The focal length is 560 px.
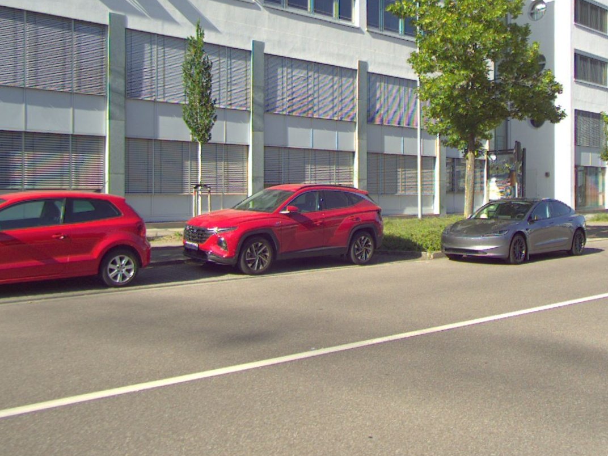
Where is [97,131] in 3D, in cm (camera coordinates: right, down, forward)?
(-671, -303, 1820)

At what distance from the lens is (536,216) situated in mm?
12786

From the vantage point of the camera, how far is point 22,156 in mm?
17179

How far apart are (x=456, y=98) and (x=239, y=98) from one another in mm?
9076

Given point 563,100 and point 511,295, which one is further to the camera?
point 563,100

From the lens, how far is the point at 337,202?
1188 centimetres

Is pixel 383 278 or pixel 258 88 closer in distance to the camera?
pixel 383 278

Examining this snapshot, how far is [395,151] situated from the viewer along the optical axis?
2639 centimetres

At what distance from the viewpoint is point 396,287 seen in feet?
29.5

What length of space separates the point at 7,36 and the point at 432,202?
19.6 metres

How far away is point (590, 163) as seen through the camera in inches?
1465

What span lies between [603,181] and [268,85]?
1093 inches

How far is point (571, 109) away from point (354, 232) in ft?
97.9

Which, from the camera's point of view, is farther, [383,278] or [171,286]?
[383,278]

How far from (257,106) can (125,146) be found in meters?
5.29

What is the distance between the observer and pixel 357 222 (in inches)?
473

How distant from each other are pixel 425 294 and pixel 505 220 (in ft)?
16.3

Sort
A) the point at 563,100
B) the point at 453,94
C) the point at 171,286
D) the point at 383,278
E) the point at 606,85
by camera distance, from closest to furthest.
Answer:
the point at 171,286 < the point at 383,278 < the point at 453,94 < the point at 563,100 < the point at 606,85

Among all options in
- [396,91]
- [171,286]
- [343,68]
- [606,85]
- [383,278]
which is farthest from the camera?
[606,85]

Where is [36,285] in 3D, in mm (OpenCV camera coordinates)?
(-4111, 828, 8797)

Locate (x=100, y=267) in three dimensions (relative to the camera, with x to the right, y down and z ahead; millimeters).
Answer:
(-3133, 573, 8764)

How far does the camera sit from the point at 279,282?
30.9 ft

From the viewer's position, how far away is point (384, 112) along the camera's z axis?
2568 centimetres
